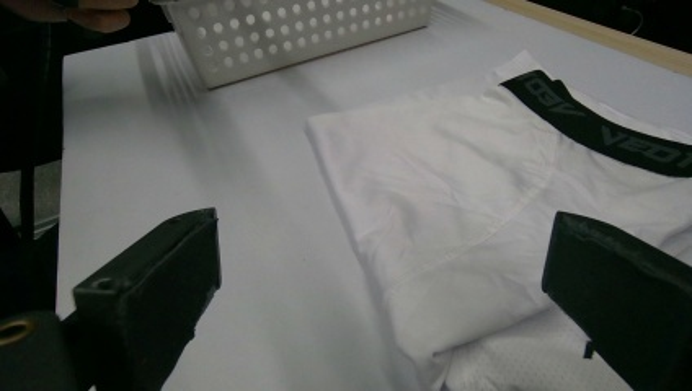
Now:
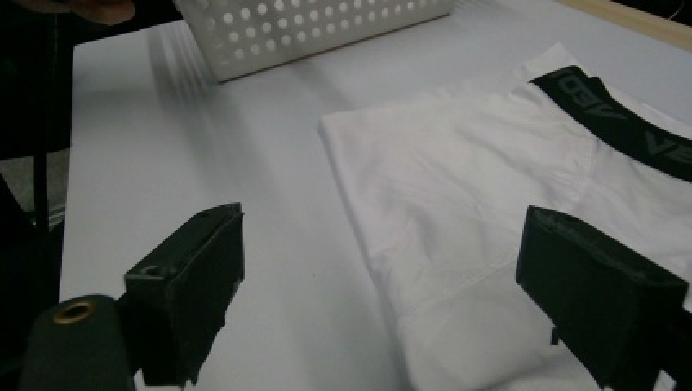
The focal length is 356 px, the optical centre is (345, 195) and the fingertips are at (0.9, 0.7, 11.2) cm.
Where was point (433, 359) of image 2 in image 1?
[416, 321]
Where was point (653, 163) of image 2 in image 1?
[608, 153]
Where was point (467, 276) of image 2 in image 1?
[445, 252]
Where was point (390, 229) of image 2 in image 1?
[374, 216]
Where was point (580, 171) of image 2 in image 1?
[545, 161]
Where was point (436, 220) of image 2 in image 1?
[417, 207]
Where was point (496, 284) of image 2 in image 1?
[472, 258]
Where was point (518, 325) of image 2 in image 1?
[491, 290]
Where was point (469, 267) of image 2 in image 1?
[447, 246]
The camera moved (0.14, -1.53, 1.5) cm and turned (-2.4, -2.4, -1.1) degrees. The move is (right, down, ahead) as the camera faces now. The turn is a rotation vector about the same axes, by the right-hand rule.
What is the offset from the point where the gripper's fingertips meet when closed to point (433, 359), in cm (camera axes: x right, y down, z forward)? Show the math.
In image 1: (416, 321)
Lens distortion: small
With the camera's turn undone = (416, 321) rotated by (2.4, 2.4, 1.1) degrees = (428, 307)
Parallax in y = 307 - 359 = -52 px
Pixels from centre = 307 - 195 = 112 px
Depth = (focal length * move down - pixels from centre * move ahead) / parallax = (356 * (-1.53) - 112 * 1.5) / (-52) = (-544.68 - 168) / (-52) = -712.68 / (-52) = 13.7 cm
Right of the camera = (x - centre x) * depth / focal length = (433 - 345) * 13.7 / 356 = 3.4 cm
Down from the camera = (y - centre y) * depth / focal length = (359 - 195) * 13.7 / 356 = 6.3 cm
Offset = (right, down, depth) - fingertips = (3.4, 6.3, 13.7) - (0.9, 0.7, 11.2) = (2.5, 5.6, 2.5) cm
Between the fingers? no
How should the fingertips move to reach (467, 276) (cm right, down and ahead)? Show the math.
In image 1: (445, 252)
Lens distortion: small
With the camera's turn undone = (445, 252) rotated by (2.4, 2.4, 1.1) degrees = (460, 239)
Parallax in y = 239 - 276 = -37 px
Pixels from centre = 239 - 195 = 44 px
Depth = (focal length * move down - pixels from centre * move ahead) / parallax = (356 * (-1.53) - 44 * 1.5) / (-37) = (-544.68 - 66) / (-37) = -610.68 / (-37) = 16.5 cm
Right of the camera = (x - centre x) * depth / focal length = (467 - 345) * 16.5 / 356 = 5.7 cm
Down from the camera = (y - centre y) * depth / focal length = (276 - 195) * 16.5 / 356 = 3.8 cm
Offset = (right, down, depth) - fingertips = (5.7, 3.8, 16.5) - (0.9, 0.7, 11.2) = (4.8, 3.1, 5.3) cm
Between the fingers? no
